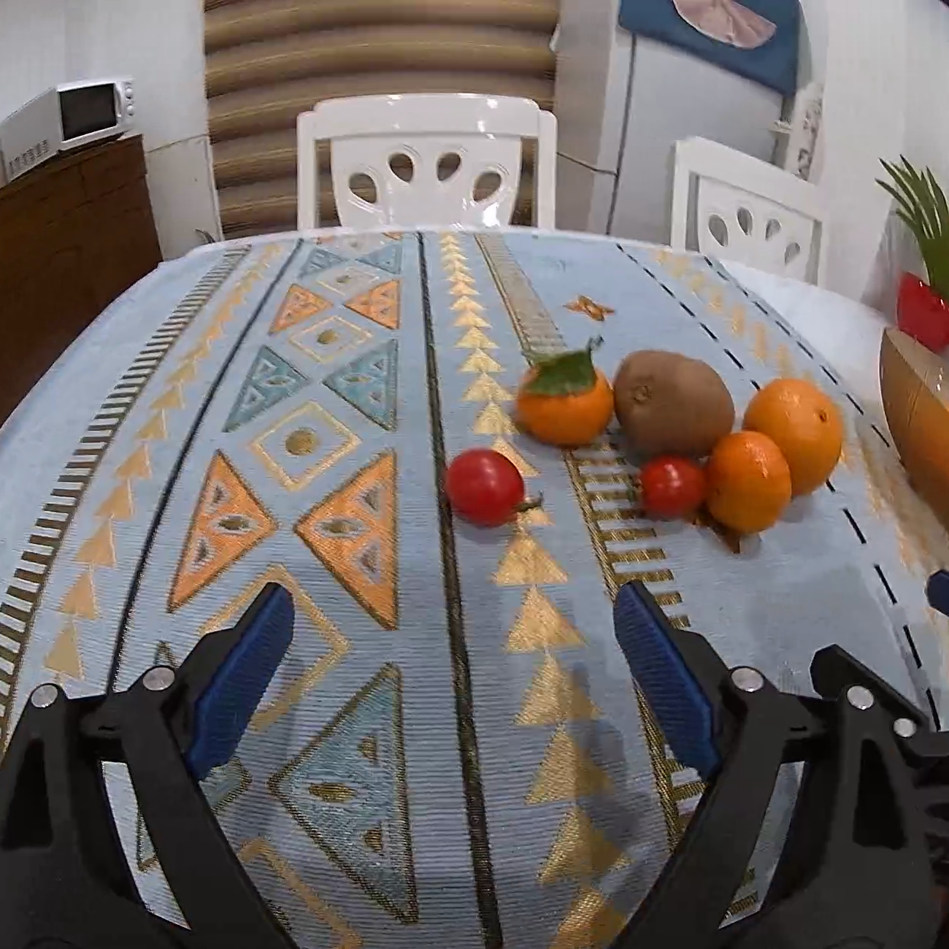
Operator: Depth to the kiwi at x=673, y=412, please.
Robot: 17.4 centimeters
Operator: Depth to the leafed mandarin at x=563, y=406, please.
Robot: 19.2 centimeters
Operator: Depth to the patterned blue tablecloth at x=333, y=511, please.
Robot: 18.2 centimeters
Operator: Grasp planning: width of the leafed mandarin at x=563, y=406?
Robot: 4.7 centimeters
